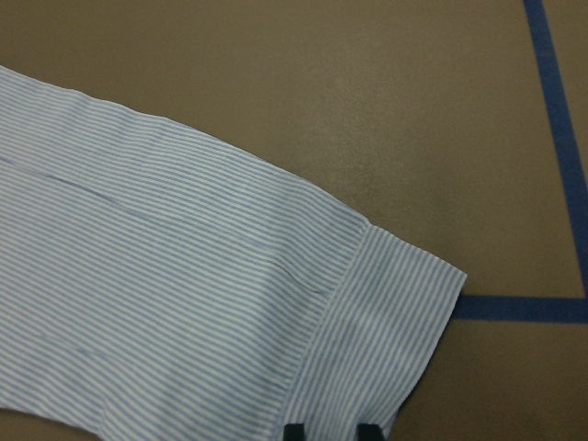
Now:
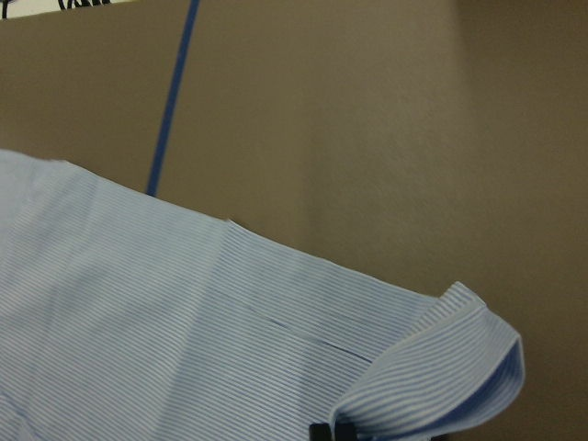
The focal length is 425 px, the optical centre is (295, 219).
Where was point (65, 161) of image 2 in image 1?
out of view
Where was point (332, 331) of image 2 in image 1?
[63, 165]
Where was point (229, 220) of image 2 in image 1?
out of view
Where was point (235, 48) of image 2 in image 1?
out of view
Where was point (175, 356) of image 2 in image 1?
out of view
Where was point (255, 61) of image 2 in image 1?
out of view
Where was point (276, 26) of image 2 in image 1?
out of view
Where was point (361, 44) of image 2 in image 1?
out of view
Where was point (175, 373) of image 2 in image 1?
out of view
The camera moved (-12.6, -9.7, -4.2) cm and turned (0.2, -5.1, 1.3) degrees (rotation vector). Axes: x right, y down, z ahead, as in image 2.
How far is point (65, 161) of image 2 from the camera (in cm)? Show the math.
In image 1: out of view, so can't triangulate
Depth by eye ~ 38.1 cm
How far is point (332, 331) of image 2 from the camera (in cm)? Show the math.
In image 1: (63, 165)
Lens distortion: small
Corrected for the turn = (63, 165) rotated by (-0.2, 5.1, -1.3) degrees = (109, 173)
Shift in x = 109 - 332 = -223 px
Pixels from centre = 109 - 295 = -186 px
Depth = (focal length * move right - pixels from centre * move ahead) / shift = (425 * (-12.6) - (-186) * (-4.2)) / (-223) = (-5355 - 781.2) / (-223) = -6136.2 / (-223) = 27.5 cm
